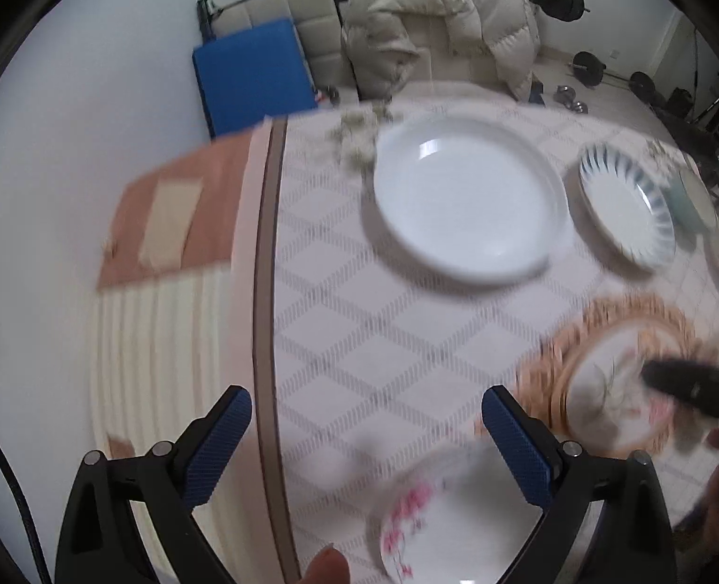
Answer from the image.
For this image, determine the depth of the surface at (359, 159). around 32.2 cm
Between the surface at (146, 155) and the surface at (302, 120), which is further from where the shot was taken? the surface at (146, 155)
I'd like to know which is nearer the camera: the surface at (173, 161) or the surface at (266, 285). the surface at (266, 285)
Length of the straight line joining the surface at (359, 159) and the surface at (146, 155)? around 49.2 cm
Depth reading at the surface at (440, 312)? around 25.6 cm
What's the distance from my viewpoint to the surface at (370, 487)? around 22.4 cm
